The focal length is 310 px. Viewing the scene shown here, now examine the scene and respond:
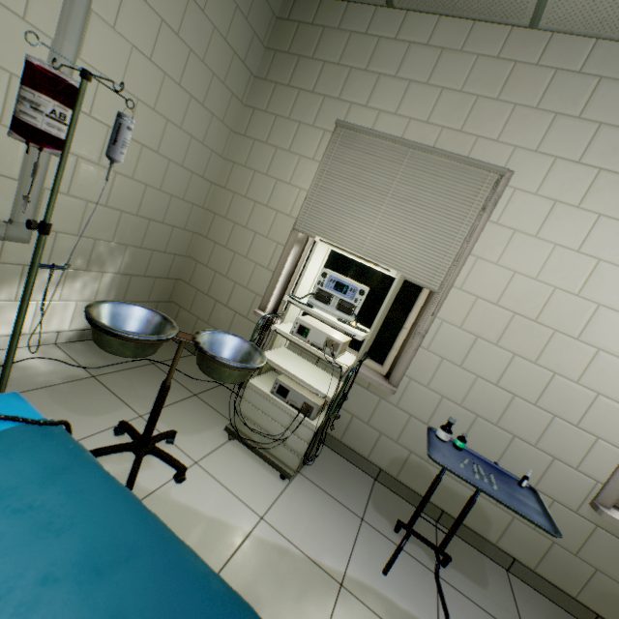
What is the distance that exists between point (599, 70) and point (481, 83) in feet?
2.13

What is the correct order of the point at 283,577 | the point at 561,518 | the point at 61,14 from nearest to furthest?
the point at 283,577 → the point at 61,14 → the point at 561,518

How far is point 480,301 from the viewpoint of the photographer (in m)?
2.17

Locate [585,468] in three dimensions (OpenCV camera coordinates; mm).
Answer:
(1760, 1014, 1973)

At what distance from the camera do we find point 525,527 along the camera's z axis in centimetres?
210

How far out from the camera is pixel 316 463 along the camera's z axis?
232 cm

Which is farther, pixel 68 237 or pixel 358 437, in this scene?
pixel 358 437

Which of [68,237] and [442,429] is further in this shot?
[68,237]

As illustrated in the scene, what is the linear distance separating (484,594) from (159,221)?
11.4 ft

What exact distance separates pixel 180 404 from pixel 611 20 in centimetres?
360

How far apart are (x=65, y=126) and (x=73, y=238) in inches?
54.7

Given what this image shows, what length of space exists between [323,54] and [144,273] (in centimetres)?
239

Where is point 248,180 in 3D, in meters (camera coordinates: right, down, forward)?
(-0.56, -1.18, 2.84)

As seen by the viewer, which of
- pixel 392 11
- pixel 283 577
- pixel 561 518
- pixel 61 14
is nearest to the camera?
pixel 283 577

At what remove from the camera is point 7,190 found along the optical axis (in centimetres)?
171

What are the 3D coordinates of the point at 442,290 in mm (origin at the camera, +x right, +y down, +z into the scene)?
(961, -136, 2236)

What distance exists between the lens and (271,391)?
6.75 feet

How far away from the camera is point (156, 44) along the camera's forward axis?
201cm

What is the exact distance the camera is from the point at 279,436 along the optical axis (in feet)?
6.61

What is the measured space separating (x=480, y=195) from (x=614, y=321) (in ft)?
3.71

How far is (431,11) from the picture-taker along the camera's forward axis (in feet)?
7.22

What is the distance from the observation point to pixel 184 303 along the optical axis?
3143 millimetres

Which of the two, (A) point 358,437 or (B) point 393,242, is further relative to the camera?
(A) point 358,437
